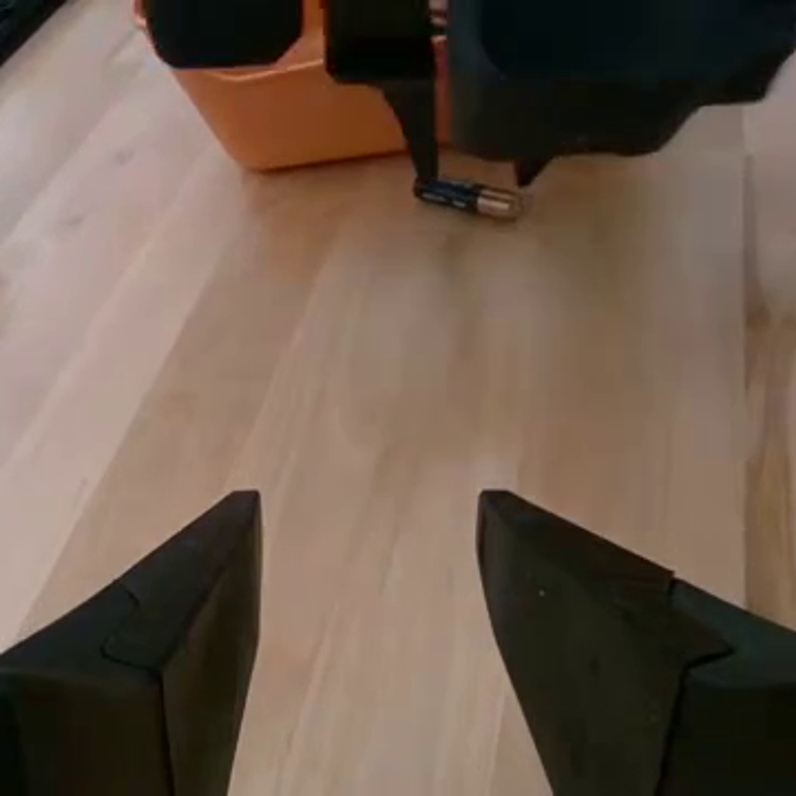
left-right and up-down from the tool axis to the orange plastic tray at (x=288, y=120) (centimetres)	2.0 left and 6.5 up
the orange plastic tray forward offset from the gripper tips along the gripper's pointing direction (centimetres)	21.0
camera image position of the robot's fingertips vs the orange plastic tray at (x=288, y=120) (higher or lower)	lower
